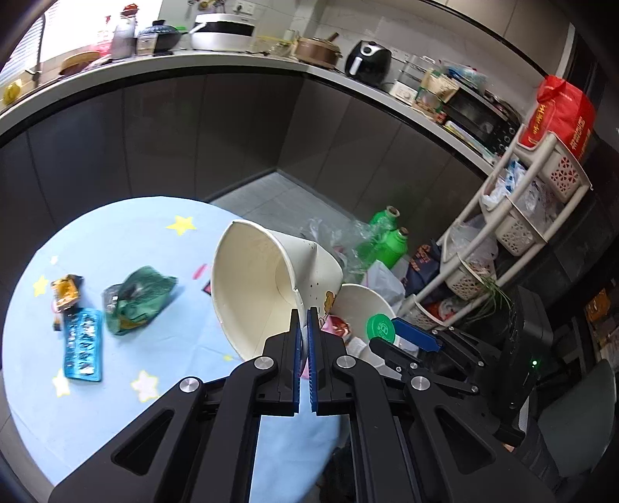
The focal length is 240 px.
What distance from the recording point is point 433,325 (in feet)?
3.097

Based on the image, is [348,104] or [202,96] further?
[348,104]

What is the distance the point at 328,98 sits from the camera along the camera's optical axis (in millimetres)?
1114

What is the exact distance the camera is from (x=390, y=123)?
1020mm

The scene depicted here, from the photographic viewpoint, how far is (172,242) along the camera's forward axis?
33.9 centimetres

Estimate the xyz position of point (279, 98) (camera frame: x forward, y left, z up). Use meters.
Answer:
(1.085, 0.132, 0.887)

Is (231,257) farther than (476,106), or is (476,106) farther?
(476,106)

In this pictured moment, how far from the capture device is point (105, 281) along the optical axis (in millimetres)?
258

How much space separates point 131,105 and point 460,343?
96.9cm

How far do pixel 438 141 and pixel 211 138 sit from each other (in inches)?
42.81

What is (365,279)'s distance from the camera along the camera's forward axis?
3.157 ft

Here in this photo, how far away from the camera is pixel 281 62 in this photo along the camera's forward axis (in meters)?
0.866

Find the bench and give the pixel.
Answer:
[96,418]

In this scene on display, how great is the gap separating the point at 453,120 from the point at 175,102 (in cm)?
140.7

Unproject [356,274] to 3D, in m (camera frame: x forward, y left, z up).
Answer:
(1.054, -0.240, -0.062)

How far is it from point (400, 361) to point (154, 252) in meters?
0.358

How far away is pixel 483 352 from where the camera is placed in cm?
17.7

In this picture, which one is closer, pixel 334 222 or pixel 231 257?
pixel 231 257
